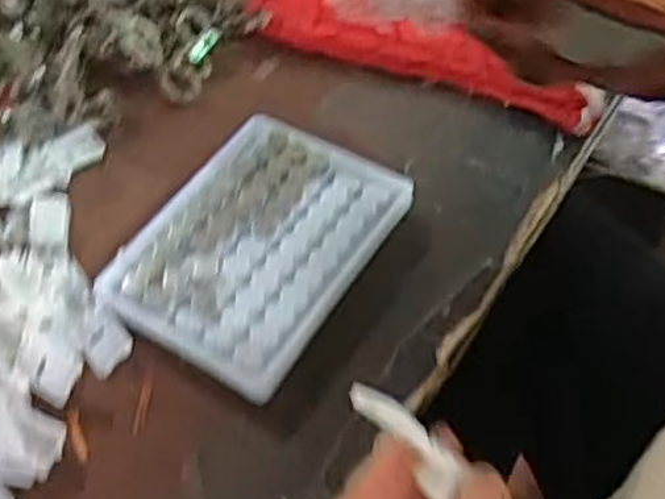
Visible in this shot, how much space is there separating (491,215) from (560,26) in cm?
12.5

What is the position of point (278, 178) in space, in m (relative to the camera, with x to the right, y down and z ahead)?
(-0.026, -0.035, 0.412)

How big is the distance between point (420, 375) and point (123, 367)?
129 millimetres

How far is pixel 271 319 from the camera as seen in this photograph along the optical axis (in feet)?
1.216

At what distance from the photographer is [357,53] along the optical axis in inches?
19.17

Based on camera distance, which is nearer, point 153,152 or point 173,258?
point 173,258

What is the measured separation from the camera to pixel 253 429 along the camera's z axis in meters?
0.354

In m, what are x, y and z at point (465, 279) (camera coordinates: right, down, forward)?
(0.060, 0.014, 0.399)

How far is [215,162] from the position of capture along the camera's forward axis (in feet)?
1.398

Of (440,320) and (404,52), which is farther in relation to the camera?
(404,52)

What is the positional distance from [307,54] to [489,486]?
314 millimetres

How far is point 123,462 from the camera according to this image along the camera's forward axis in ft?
1.129

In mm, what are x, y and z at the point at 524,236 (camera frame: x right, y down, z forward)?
(90, -6, 413)

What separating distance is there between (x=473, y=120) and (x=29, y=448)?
0.896 ft

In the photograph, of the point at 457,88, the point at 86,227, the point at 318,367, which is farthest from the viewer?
the point at 457,88

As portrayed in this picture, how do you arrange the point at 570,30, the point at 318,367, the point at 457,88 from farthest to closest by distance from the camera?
the point at 457,88
the point at 318,367
the point at 570,30

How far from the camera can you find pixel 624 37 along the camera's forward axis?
0.318m

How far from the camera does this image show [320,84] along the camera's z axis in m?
0.477

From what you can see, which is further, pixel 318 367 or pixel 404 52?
pixel 404 52

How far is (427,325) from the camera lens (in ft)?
1.250

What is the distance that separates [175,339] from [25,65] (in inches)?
7.85

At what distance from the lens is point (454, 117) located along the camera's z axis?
0.456m

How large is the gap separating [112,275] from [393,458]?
0.598 ft
